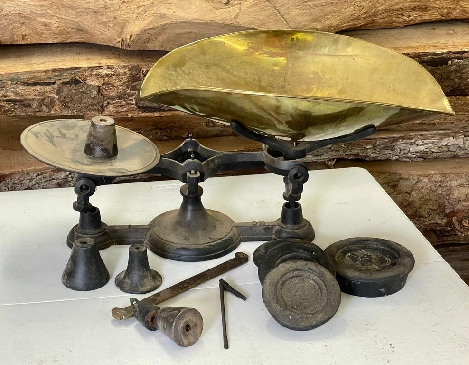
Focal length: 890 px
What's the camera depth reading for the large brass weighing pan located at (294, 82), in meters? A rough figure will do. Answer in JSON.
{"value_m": 1.30}
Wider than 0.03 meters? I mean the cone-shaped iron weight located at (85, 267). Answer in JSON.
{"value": true}
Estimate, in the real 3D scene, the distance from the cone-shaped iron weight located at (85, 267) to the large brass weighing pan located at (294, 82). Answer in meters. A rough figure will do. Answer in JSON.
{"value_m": 0.41}
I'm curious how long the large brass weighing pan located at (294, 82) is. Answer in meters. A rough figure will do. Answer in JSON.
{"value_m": 0.42}
